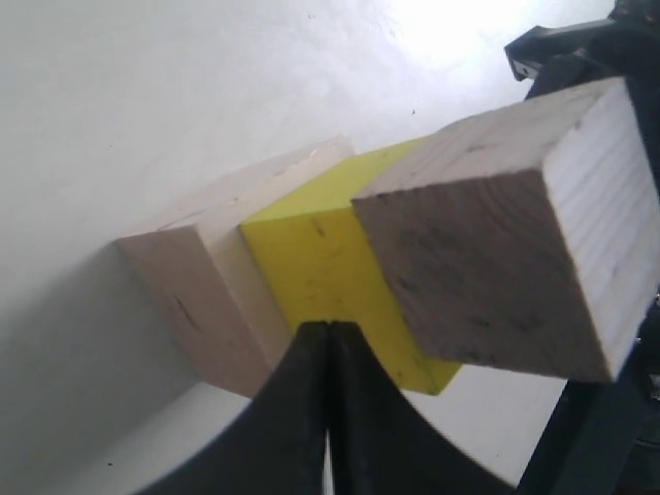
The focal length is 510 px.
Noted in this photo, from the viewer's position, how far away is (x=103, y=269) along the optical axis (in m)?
0.22

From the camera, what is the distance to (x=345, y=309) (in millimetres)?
158

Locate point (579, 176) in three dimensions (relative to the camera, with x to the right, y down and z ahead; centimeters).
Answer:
(4.9, -0.9, 10.0)

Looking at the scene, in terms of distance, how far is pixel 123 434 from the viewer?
0.730 ft

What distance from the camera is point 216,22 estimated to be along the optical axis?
26.7 centimetres

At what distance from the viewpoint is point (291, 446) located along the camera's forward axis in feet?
0.23

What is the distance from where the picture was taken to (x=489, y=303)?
0.12m

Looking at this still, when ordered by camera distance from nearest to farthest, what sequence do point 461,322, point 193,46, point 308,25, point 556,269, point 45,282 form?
point 556,269 < point 461,322 < point 45,282 < point 193,46 < point 308,25

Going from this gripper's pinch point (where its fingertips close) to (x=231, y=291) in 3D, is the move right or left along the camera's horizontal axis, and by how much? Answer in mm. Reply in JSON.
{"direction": "left", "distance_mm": 34}

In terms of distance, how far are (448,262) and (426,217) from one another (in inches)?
0.48

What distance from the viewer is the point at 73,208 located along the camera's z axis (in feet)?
0.71

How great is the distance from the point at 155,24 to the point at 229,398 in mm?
187

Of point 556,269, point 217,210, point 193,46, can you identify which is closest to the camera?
point 556,269

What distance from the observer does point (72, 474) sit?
20.9 centimetres

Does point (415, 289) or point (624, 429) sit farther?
point (624, 429)

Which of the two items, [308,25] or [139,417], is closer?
[139,417]

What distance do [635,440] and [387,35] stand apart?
1.618ft

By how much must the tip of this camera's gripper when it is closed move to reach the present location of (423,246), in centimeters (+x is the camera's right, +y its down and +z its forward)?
(2.1, -2.6, 0.2)

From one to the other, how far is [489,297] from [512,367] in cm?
2.0

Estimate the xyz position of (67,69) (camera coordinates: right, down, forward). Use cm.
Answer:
(-11.2, -6.6, 22.0)

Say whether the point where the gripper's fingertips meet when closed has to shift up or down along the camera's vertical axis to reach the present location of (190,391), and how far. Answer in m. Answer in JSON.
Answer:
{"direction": "down", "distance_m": 0.048}

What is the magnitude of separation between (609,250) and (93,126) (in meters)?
0.21

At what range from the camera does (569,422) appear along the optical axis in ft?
1.58

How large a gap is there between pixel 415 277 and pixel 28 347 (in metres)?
0.16

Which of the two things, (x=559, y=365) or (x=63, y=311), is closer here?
(x=559, y=365)

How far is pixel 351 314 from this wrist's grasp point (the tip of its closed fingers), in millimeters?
38

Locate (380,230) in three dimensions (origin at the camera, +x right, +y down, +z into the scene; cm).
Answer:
(1.3, 0.2, 12.9)
